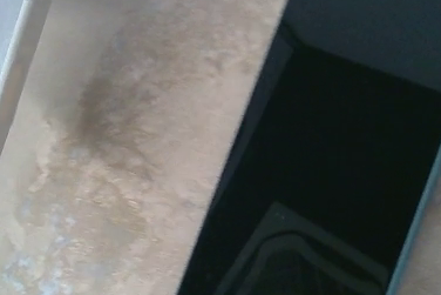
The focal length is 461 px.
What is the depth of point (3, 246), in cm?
23.1
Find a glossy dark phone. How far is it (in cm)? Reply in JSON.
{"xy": [340, 173], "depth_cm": 14.9}
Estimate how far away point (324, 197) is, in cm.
15.1
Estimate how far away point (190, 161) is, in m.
0.187
